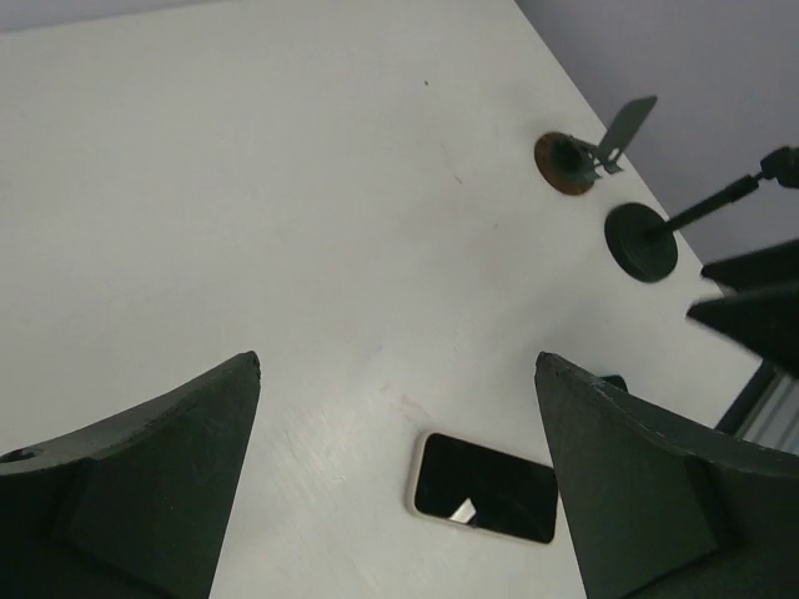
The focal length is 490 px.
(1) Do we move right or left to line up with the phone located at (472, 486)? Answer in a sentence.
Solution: Relative to the end effector, the phone located at (472, 486) falls on the right.
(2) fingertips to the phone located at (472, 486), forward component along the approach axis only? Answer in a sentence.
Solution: Measured along the approach axis, the fingertips are short of the phone located at (472, 486) by 7.0 cm.
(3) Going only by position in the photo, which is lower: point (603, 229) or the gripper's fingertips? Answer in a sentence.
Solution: The gripper's fingertips are lower in the photo.
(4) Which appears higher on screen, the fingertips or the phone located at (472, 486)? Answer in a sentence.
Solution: In the camera image, the fingertips appear higher than the phone located at (472, 486).
